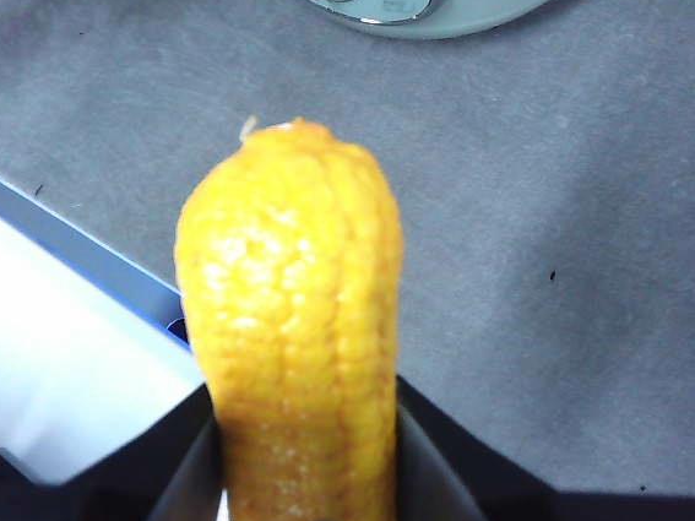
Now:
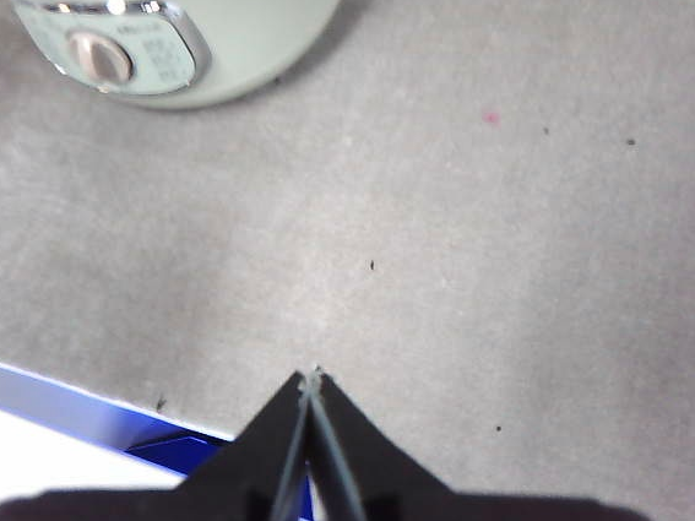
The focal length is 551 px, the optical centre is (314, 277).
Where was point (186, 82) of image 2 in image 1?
[413, 16]
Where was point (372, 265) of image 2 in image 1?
[551, 274]
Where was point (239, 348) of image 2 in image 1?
hidden
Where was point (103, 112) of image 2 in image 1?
[287, 12]
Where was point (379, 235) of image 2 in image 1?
[569, 244]
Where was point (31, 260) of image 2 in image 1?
[184, 165]
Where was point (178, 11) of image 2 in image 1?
out of view
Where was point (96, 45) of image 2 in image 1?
out of view
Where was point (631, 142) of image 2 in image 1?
out of view
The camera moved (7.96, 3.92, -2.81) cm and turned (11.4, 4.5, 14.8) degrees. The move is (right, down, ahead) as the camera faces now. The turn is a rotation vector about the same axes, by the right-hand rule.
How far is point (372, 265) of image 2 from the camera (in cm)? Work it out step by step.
In image 1: (551, 274)
Lens distortion: small
With the camera's turn undone = (551, 274) rotated by (-11.4, -4.5, -14.8) degrees = (509, 328)
Disparity in x = 509 - 372 = 137 px
Pixels from centre = 509 - 314 = 195 px
Depth = (focal length * move right - pixels from centre * move ahead) / disparity = (551 * 7.96 - 195 * (-2.81)) / 137 = (4385.96 - (-547.95)) / 137 = 4933.91 / 137 = 36.0 cm
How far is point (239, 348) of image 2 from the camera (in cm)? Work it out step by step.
In image 1: hidden, so can't triangulate
Depth ~ 35.8 cm
